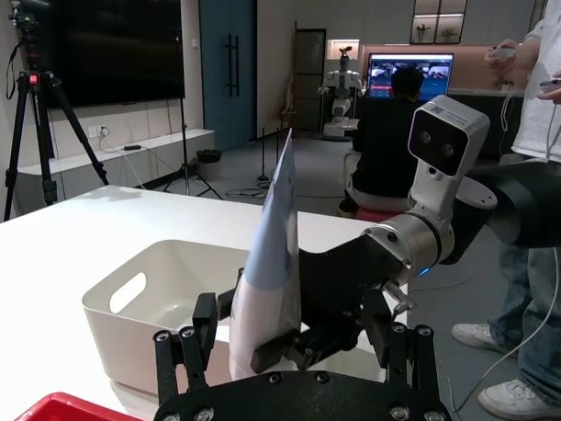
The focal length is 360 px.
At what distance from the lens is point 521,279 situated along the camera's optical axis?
1256 millimetres

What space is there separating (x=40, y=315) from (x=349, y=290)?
0.55 meters

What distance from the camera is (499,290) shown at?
1.92 m

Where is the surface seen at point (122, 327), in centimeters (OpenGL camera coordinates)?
(-17.5, -13.0, -39.4)

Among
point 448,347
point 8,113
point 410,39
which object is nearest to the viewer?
point 448,347

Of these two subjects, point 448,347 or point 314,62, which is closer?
point 448,347

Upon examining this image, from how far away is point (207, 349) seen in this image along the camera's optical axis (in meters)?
0.17

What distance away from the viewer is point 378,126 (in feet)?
6.20

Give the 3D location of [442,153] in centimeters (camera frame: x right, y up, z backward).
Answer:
(11.8, 4.2, -26.5)

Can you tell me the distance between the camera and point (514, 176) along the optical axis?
0.39 m

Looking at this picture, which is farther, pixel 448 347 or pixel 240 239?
pixel 448 347

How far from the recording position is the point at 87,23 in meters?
2.43

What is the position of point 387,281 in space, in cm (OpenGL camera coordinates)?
(8.9, -5.9, -30.1)

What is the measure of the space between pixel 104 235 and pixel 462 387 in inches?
50.16

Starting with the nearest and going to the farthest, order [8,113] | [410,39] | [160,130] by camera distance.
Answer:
1. [8,113]
2. [160,130]
3. [410,39]

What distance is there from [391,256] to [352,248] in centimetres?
3.4

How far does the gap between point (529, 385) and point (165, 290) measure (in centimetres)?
121.9

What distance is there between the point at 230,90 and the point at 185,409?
459.6cm

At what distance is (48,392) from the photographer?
0.44 metres

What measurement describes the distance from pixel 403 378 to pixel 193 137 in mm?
3607

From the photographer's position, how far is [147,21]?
288.3cm

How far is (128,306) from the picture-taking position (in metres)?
0.50

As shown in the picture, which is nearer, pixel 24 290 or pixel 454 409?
pixel 24 290
